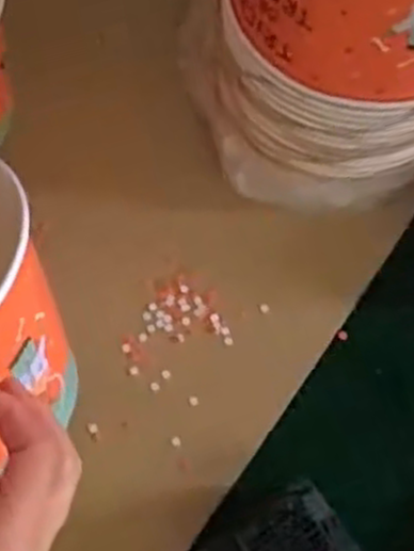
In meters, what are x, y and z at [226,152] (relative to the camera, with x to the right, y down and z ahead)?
(0.013, -0.081, 0.546)

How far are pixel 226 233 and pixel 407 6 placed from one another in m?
0.205

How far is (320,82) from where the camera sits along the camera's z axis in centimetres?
45.8

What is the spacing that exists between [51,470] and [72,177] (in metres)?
0.281

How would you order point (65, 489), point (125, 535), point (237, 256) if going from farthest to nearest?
point (237, 256) → point (125, 535) → point (65, 489)

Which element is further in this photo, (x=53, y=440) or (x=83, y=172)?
(x=83, y=172)

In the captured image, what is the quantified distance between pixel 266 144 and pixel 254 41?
7.7 cm

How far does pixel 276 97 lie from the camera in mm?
486

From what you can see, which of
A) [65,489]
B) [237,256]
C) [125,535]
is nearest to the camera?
[65,489]

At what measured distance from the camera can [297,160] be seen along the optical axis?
1.734 feet

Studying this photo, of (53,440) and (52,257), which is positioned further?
(52,257)

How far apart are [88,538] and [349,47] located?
310 millimetres

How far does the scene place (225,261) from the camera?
1.803 feet

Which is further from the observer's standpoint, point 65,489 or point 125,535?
point 125,535

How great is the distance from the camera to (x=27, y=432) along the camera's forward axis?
1.124 ft

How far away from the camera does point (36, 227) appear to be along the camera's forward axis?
0.561 m

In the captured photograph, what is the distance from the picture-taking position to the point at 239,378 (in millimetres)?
529

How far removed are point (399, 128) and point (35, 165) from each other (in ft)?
0.825

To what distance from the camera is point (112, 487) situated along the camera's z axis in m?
0.507

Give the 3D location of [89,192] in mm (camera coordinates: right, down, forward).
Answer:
(-82, -58, 573)

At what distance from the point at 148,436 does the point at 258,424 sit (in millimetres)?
66

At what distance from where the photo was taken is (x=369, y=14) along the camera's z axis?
40.2 centimetres

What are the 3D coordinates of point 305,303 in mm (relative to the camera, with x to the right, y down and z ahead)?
(61, 16, 543)
